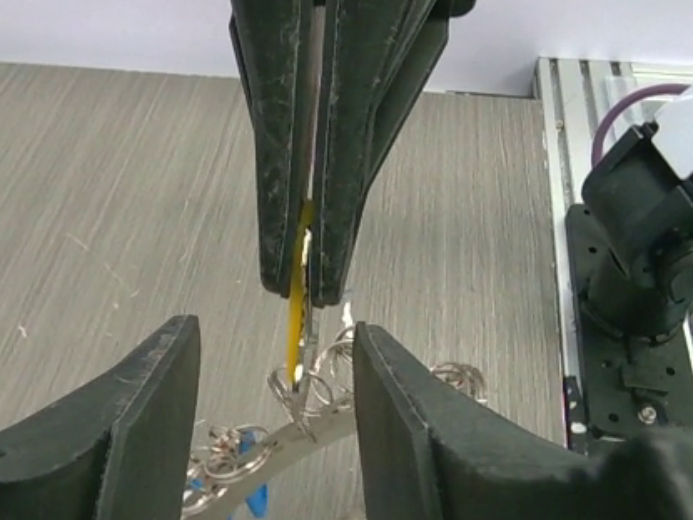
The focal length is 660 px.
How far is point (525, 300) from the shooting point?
507mm

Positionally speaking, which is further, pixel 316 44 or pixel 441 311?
pixel 441 311

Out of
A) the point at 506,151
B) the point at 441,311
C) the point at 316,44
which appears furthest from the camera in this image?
the point at 506,151

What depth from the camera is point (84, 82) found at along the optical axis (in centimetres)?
67.4

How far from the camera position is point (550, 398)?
45.6 centimetres

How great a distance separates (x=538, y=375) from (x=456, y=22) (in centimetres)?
38.3

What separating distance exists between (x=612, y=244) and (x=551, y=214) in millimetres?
154

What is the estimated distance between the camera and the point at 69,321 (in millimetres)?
486

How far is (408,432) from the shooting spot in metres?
0.08

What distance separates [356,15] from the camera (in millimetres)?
112

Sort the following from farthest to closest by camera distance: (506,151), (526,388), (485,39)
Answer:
(485,39) → (506,151) → (526,388)

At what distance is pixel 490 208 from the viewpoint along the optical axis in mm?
567

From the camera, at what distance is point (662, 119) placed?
14.98 inches

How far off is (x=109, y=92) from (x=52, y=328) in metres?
0.29

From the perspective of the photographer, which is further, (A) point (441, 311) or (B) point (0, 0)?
(B) point (0, 0)

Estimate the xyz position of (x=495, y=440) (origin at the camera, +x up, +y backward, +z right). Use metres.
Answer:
(-0.022, -0.082, 0.018)

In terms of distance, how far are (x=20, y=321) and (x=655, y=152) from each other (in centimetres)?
45.0

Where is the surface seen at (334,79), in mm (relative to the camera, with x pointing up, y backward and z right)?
(32, -116, -2)

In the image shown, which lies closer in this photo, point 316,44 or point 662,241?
point 316,44

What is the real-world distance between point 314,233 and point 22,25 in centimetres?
74.5

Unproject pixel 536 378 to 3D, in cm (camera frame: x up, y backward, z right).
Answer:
(-8.2, -46.6, 13.0)

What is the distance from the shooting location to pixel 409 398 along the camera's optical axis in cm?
9.6

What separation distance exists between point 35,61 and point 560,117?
0.60 metres
